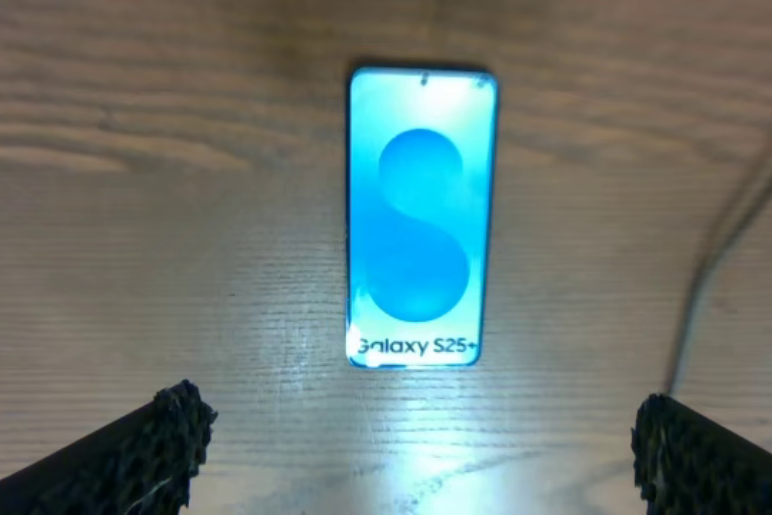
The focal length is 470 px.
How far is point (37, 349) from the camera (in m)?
0.244
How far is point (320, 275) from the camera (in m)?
0.252
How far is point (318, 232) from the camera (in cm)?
24.7
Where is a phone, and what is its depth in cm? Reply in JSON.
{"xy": [422, 109], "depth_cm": 22.9}
